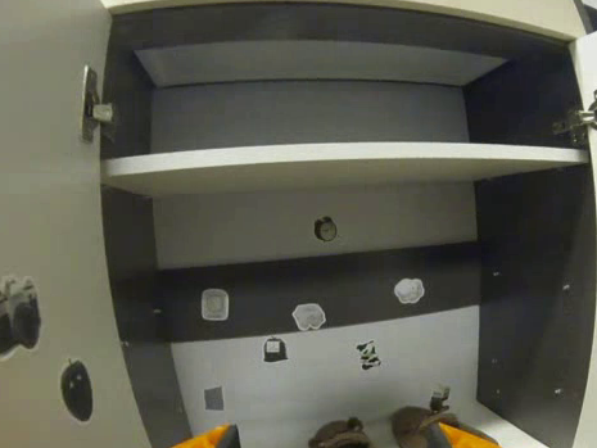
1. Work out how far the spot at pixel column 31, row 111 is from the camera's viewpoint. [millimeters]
170 mm.
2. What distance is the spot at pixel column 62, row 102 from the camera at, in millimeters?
208 mm.
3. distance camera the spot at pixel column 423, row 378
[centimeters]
59.8 cm.
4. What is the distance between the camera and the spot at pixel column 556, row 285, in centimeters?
42.4 cm.
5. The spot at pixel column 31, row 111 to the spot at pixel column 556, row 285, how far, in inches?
21.1 in.
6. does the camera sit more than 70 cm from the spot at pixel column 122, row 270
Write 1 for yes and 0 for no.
0
